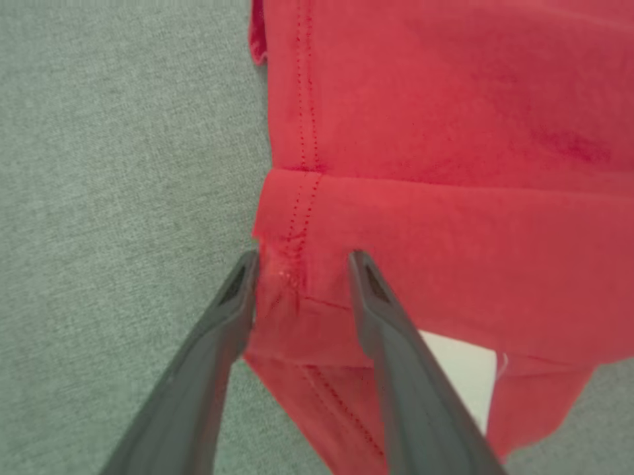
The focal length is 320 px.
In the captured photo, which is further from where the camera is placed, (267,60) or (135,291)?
(267,60)

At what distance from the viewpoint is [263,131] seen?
0.418 ft

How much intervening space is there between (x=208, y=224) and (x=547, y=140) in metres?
0.140

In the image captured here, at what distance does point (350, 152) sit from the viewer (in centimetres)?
12.5

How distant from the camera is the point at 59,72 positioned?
0.122m

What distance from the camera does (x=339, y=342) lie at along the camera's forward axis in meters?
0.109

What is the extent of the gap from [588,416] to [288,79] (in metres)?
0.191

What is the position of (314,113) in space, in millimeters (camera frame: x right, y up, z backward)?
(-1, 48, -125)

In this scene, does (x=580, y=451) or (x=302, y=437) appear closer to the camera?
(x=302, y=437)

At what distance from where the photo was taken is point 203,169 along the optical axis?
12.1cm

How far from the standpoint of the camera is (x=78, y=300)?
0.107 metres

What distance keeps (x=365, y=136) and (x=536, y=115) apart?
72 mm

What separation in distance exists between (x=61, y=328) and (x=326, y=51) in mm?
143

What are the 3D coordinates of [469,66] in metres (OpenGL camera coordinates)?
(0.061, 0.069, -0.132)

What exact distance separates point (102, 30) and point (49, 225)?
0.084m

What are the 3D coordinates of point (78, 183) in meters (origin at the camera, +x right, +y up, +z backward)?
(-0.089, 0.021, -0.114)

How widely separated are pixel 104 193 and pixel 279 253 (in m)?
0.069

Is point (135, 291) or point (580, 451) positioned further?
point (580, 451)

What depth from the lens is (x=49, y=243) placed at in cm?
10.9

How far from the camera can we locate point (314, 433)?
4.40 inches

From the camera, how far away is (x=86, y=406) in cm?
10.3
